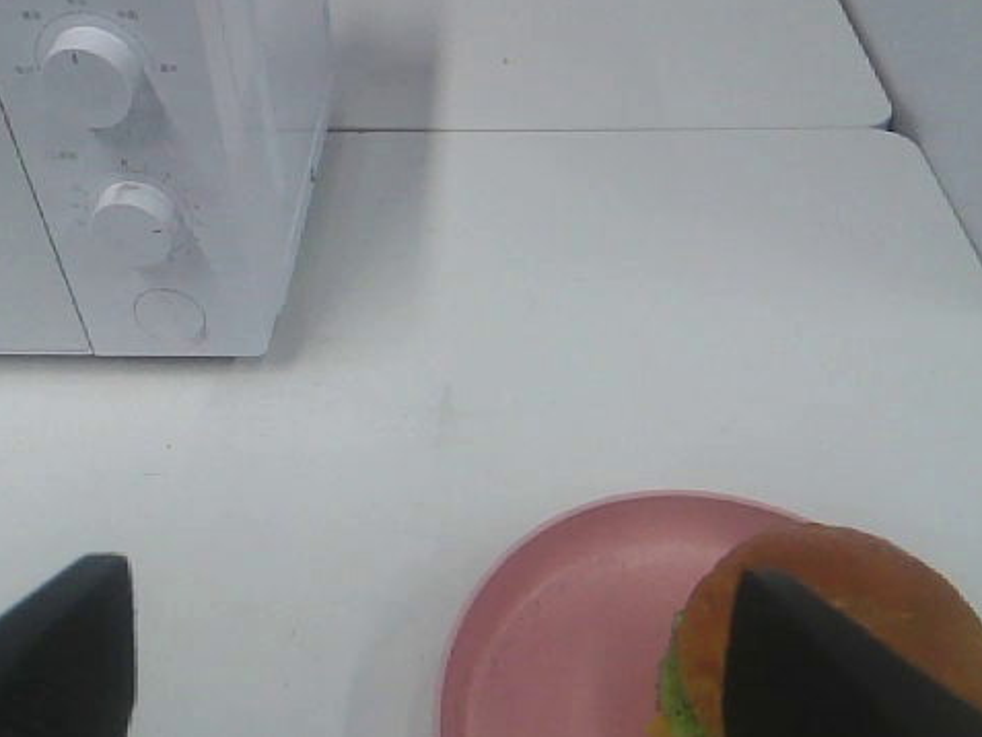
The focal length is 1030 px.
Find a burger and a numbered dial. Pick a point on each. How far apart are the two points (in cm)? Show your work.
Burger: at (890, 593), depth ≈ 32.3 cm
Numbered dial: at (91, 62), depth ≈ 39.9 cm
Difference across the image ≈ 33.2 cm
Depth difference = 39.9 - 32.3 = 7.6 cm
Distance = √(difference across the image² + depth difference²) = √(33.2² + 7.6²) = 34.1 cm
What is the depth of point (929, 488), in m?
0.478
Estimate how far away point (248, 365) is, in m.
0.547
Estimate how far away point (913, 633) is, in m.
0.315
